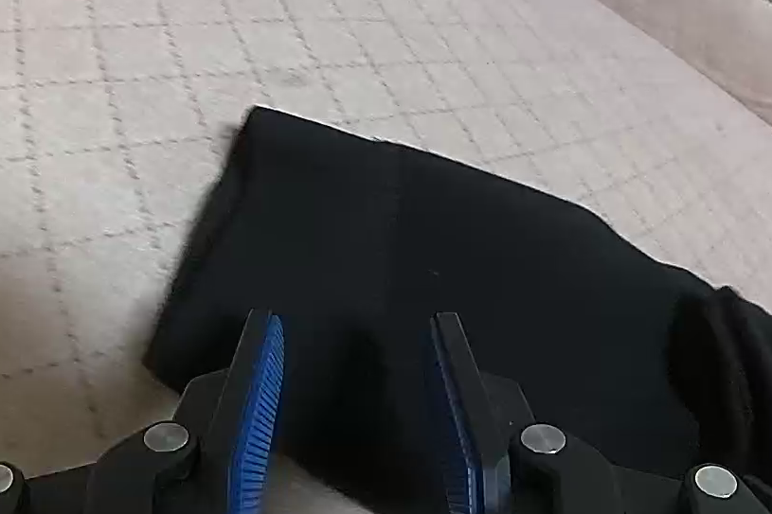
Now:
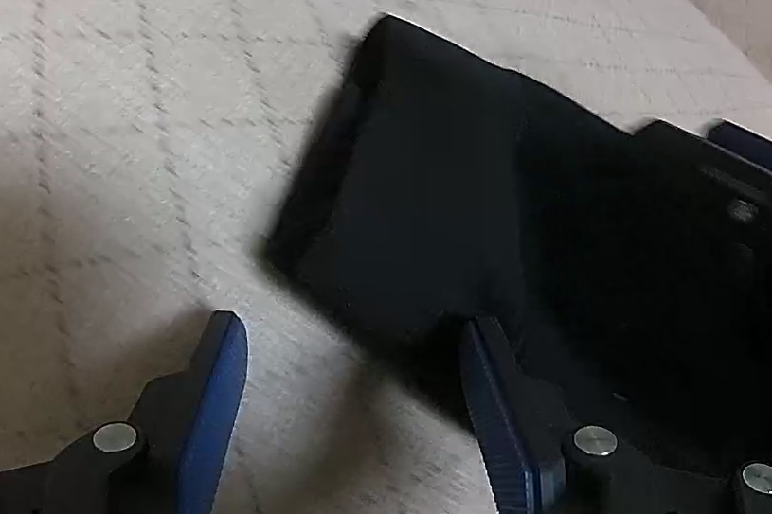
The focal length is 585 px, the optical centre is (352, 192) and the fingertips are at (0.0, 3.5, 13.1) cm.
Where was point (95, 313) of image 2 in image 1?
[4, 426]
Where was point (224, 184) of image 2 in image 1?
[106, 296]
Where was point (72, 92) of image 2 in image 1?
out of view
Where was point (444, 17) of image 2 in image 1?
[332, 84]
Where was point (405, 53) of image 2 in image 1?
[274, 143]
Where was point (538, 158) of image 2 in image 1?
[419, 221]
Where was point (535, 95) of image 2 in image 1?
[409, 161]
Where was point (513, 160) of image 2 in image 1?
[394, 227]
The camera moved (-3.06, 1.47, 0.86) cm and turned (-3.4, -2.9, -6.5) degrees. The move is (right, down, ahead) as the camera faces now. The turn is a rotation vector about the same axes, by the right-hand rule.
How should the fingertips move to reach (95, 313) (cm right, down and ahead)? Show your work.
In image 1: (4, 426)
Lens distortion: too large to triangulate
Estimated depth ~ 11.6 cm
Right of the camera ~ -5.6 cm
Down from the camera ~ 2.6 cm
Offset = (right, down, depth) - fingertips = (-5.6, 2.6, 11.6) - (0.0, 3.5, 13.1) = (-5.6, -0.9, -1.5) cm
Between the fingers? no
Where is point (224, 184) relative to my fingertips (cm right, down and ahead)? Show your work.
In image 1: (106, 296)
Lens distortion: too large to triangulate
Estimated depth ~ 15.0 cm
Right of the camera = (x - centre x) * depth / focal length = (224 - 352) * 15.0 / 585 = -3.3 cm
Down from the camera = (y - centre y) * depth / focal length = (184 - 192) * 15.0 / 585 = -0.2 cm
Offset = (right, down, depth) - fingertips = (-3.3, -0.2, 15.0) - (0.0, 3.5, 13.1) = (-3.3, -3.7, 1.9) cm
Between the fingers? no
